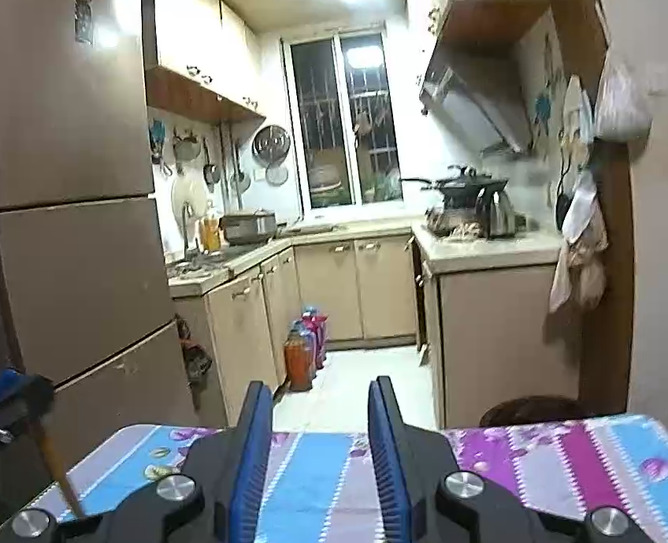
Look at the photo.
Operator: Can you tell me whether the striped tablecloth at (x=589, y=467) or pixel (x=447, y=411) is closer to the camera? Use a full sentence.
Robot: The nearer to the camera, of the striped tablecloth at (x=589, y=467) and pixel (x=447, y=411), is the striped tablecloth at (x=589, y=467).
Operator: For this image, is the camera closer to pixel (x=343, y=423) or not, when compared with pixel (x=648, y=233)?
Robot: no
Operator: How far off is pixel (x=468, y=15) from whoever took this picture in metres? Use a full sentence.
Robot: Relative to the camera, pixel (x=468, y=15) sits at a depth of 1.59 m.
